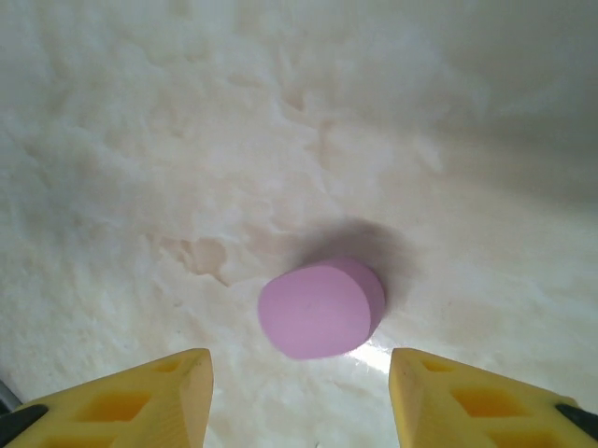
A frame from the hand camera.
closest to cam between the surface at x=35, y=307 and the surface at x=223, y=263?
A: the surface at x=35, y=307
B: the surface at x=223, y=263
B: the surface at x=223, y=263
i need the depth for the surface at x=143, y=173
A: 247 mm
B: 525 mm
A: 247 mm
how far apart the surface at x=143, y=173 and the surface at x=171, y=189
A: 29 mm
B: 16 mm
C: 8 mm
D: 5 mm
A: 29 mm
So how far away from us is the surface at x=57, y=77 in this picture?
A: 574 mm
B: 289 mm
B: 289 mm
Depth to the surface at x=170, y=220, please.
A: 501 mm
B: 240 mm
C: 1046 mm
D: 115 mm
B: 240 mm
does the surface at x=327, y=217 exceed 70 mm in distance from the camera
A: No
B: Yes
B: Yes
